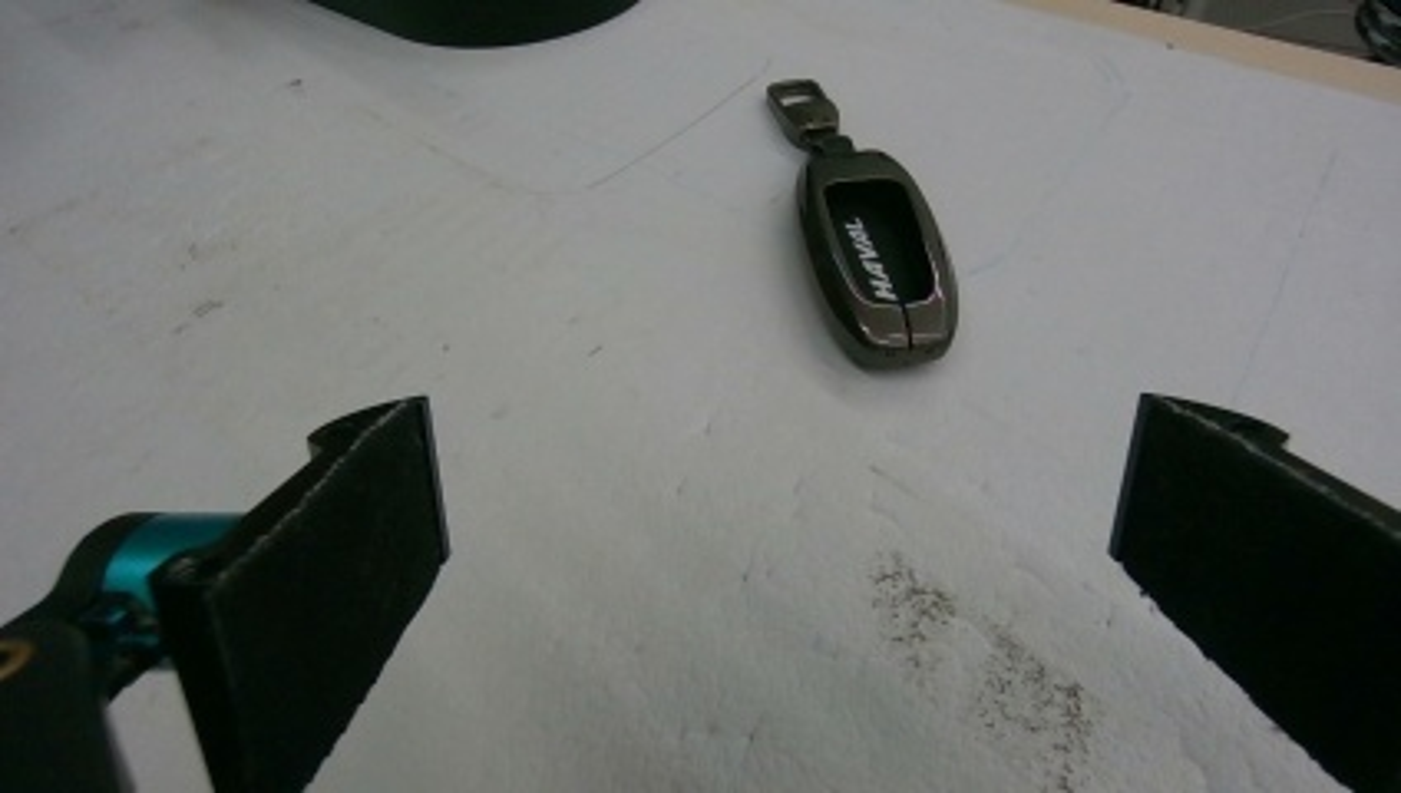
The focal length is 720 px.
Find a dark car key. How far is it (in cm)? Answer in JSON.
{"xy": [883, 269], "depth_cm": 20.2}
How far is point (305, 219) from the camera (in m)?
0.250
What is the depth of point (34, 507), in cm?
17.8
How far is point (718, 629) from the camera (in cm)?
15.2
